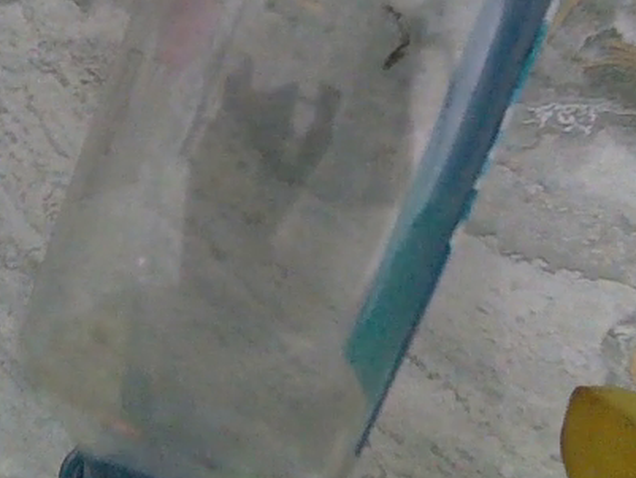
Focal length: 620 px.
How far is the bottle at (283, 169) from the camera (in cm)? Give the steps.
Real size ≈ 7.8 cm
Opposite edges: (104, 95), (449, 238)
Size in the image = √((449 − 104)² + (238 − 95)²) = 373 px
Distance = focal length × real size ÷ size in the image = 620 × 7.8 ÷ 373 = 13.0 cm
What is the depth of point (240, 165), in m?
0.131
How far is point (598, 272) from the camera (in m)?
0.130
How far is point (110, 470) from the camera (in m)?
0.101
